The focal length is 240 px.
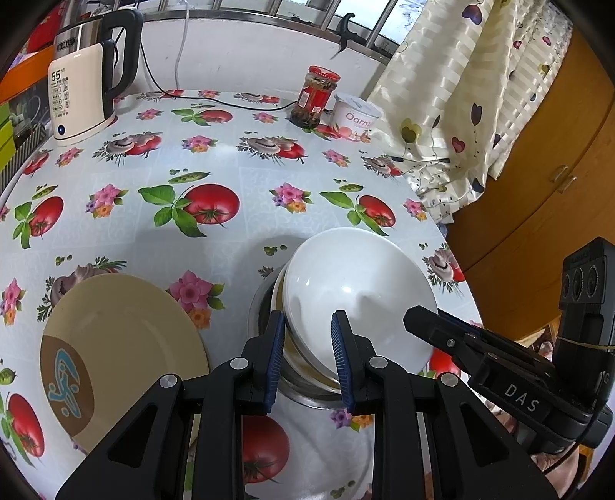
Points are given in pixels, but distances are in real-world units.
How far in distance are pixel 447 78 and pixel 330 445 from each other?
73.6cm

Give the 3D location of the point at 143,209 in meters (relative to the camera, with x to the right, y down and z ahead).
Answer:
(-0.184, -0.055, 0.218)

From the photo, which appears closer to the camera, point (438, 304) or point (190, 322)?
point (190, 322)

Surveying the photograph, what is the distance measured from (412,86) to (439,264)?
0.492 meters

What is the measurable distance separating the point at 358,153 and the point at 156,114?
16.95 inches

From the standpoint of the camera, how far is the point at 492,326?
30.28 inches

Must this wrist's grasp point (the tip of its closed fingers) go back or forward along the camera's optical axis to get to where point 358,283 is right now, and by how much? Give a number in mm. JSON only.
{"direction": "forward", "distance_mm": 48}

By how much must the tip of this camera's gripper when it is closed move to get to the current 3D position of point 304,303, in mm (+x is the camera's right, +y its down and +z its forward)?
(-1, -6, 21)

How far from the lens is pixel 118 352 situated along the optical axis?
0.126m

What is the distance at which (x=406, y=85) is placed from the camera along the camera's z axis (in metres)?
0.471

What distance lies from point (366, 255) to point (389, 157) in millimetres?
559

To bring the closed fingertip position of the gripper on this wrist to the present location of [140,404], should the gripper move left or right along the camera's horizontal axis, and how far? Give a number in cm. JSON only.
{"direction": "left", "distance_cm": 5.3}

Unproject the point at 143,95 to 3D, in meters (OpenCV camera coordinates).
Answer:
(-0.384, -0.383, 0.356)

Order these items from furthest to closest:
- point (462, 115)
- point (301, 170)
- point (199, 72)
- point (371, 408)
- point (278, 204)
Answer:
point (462, 115) > point (199, 72) > point (301, 170) > point (278, 204) > point (371, 408)

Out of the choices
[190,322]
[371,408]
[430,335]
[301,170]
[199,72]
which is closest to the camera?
[371,408]

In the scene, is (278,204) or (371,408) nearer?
(371,408)

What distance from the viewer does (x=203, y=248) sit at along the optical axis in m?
0.222

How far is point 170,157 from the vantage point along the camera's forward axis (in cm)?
27.5

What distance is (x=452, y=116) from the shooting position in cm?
51.0

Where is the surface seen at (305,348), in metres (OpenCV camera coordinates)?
(0.000, 0.047, 0.117)

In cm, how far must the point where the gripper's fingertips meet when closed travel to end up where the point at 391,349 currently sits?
7.3

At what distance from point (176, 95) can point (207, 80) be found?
10.6 centimetres

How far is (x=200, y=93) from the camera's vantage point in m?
0.417

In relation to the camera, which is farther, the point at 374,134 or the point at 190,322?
the point at 374,134

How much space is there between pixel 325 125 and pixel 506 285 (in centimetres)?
92.4

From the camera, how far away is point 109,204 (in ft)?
0.666

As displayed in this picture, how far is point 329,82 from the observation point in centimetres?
36.1
